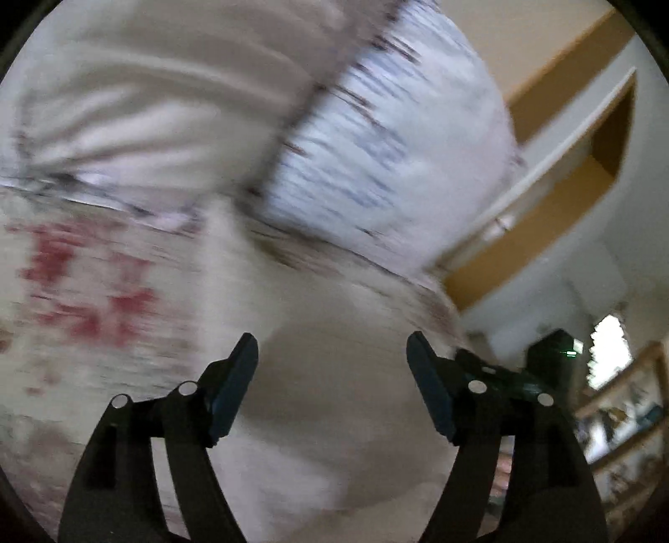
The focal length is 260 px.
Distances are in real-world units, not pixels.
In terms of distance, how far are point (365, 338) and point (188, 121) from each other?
0.292 meters

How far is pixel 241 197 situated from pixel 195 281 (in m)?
0.108

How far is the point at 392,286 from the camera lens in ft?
1.491

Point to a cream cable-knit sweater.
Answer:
[326,343]

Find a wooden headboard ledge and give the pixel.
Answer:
[565,176]

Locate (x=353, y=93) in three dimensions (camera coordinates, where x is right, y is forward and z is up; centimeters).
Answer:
(2.3, 23.0, 19.5)

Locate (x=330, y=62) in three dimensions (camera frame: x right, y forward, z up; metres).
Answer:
(-0.002, 0.196, 0.215)

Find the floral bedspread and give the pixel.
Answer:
(84, 293)

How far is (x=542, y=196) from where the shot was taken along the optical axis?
1.230 meters

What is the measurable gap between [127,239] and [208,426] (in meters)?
0.178

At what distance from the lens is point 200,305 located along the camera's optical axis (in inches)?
7.30

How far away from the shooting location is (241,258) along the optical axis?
0.239 meters

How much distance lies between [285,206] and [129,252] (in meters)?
0.178

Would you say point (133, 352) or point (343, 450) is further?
point (343, 450)

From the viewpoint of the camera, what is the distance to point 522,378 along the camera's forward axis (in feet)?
0.560

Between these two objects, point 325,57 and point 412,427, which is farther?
point 412,427

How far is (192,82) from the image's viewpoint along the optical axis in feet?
0.421

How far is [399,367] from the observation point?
1.037 feet

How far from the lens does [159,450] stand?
0.099 metres

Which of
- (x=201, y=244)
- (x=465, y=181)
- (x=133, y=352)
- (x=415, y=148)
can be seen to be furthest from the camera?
(x=465, y=181)
